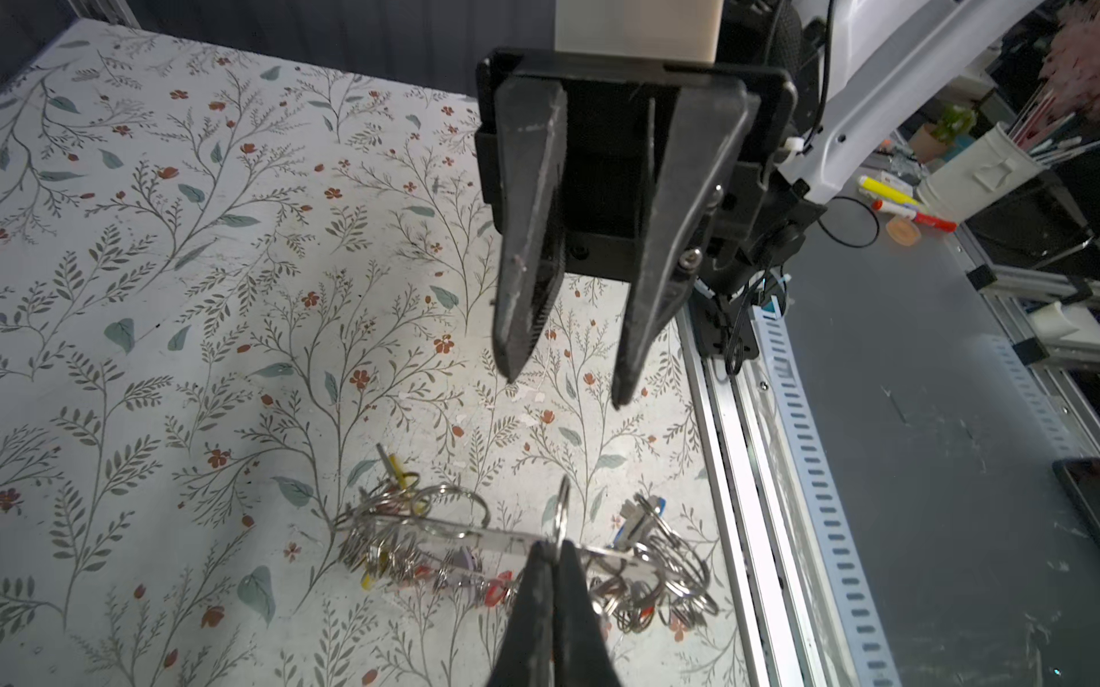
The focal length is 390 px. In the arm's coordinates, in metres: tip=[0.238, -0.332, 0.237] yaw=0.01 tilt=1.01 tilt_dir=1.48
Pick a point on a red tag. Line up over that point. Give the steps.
Red tag: at (495, 595)
Where the gripper would land: (497, 582)
Gap right in the picture ≈ -0.001 m
Gap up in the picture ≈ -0.007 m
Picture right, in the arm's axes = (cos(yaw), sin(yaw)) = (cos(0.01), sin(0.01)) = (1.000, 0.010)
Picture up, in the arm's axes = (-sin(yaw), cos(yaw)) = (-0.010, 1.000)
Move = gap right × picture right + gap up × picture up = -0.001 × (1.000, 0.010) + (-0.007) × (-0.010, 1.000) = (-0.001, -0.007) m
Goal = tip + move = (0.238, -0.332) + (-0.001, -0.007) = (0.237, -0.339) m
Length of the move = √((-0.001)² + (-0.007)²) = 0.007 m
Already lined up (within 0.02 m)? 0.007 < 0.02, so yes
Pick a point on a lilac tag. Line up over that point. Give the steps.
Lilac tag: at (462, 560)
Where the gripper would land: (497, 582)
Gap right in the picture ≈ -0.027 m
Gap up in the picture ≈ 0.014 m
Picture right, in the arm's axes = (cos(yaw), sin(yaw)) = (cos(0.01), sin(0.01)) = (1.000, 0.010)
Picture up, in the arm's axes = (-sin(yaw), cos(yaw)) = (-0.010, 1.000)
Move = gap right × picture right + gap up × picture up = -0.027 × (1.000, 0.010) + 0.014 × (-0.010, 1.000) = (-0.027, 0.014) m
Goal = tip + move = (0.238, -0.332) + (-0.027, 0.014) = (0.211, -0.318) m
Length of the move = √((-0.027)² + 0.014²) = 0.030 m
Already lined up (within 0.02 m)? 0.030 ≥ 0.02, so no
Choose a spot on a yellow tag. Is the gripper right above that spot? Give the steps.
Yellow tag: at (368, 580)
Where the gripper would land: (497, 582)
Gap right in the picture ≈ -0.090 m
Gap up in the picture ≈ 0.002 m
Picture right, in the arm's axes = (cos(yaw), sin(yaw)) = (cos(0.01), sin(0.01)) = (1.000, 0.010)
Picture up, in the arm's axes = (-sin(yaw), cos(yaw)) = (-0.010, 1.000)
Move = gap right × picture right + gap up × picture up = -0.090 × (1.000, 0.010) + 0.002 × (-0.010, 1.000) = (-0.090, 0.001) m
Goal = tip + move = (0.238, -0.332) + (-0.090, 0.001) = (0.148, -0.331) m
Length of the move = √((-0.090)² + 0.001²) = 0.090 m
Lined up (within 0.02 m)? 0.090 ≥ 0.02, so no
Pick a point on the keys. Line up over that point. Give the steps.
Keys: at (645, 589)
Where the gripper would land: (497, 582)
Gap right in the picture ≈ 0.115 m
Gap up in the picture ≈ -0.004 m
Picture right, in the arm's axes = (cos(yaw), sin(yaw)) = (cos(0.01), sin(0.01)) = (1.000, 0.010)
Picture up, in the arm's axes = (-sin(yaw), cos(yaw)) = (-0.010, 1.000)
Move = gap right × picture right + gap up × picture up = 0.115 × (1.000, 0.010) + (-0.004) × (-0.010, 1.000) = (0.115, -0.003) m
Goal = tip + move = (0.238, -0.332) + (0.115, -0.003) = (0.353, -0.335) m
Length of the move = √(0.115² + (-0.003)²) = 0.115 m
Already lined up (within 0.02 m)? 0.115 ≥ 0.02, so no
